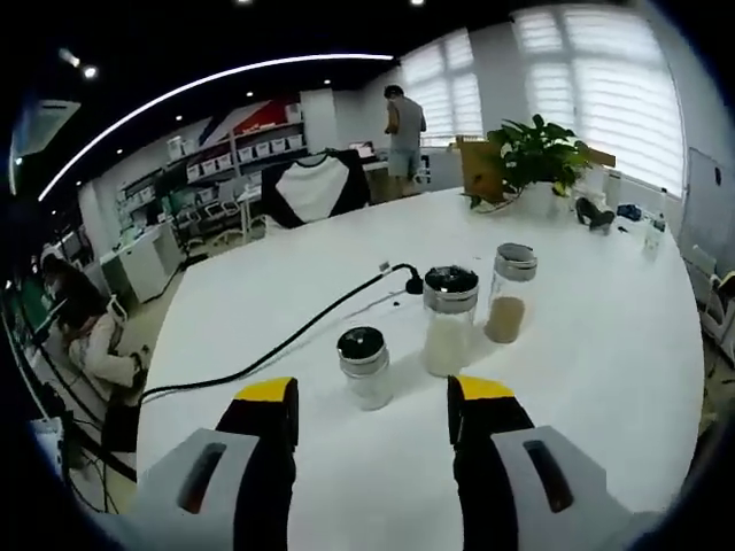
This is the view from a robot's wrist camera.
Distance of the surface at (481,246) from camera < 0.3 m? No
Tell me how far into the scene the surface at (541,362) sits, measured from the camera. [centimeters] 25.4 cm
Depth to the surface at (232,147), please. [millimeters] 3532 mm
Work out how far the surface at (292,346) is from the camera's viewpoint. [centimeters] 34.5 cm
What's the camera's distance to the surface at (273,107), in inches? 144.4 in
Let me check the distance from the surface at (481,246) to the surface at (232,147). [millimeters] 4789 mm
